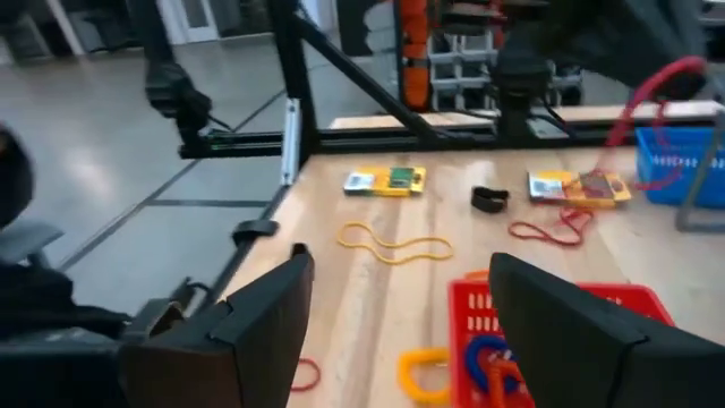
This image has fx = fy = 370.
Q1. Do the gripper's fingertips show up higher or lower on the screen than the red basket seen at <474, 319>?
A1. higher

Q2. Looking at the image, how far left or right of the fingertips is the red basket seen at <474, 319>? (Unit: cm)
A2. right 8.5

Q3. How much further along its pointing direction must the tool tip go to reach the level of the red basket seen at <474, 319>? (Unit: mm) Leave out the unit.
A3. 168

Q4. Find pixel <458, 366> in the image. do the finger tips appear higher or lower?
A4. higher

